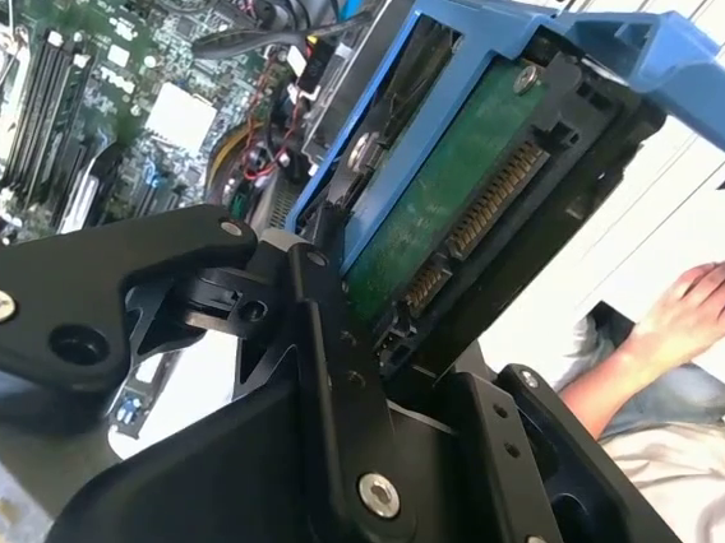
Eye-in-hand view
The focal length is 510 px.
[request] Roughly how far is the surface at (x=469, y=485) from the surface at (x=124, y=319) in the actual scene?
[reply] They're about 0.062 meters apart.
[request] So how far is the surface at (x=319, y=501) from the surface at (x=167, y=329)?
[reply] About 0.054 meters apart.
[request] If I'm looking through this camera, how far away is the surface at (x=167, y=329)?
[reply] Around 0.102 meters.
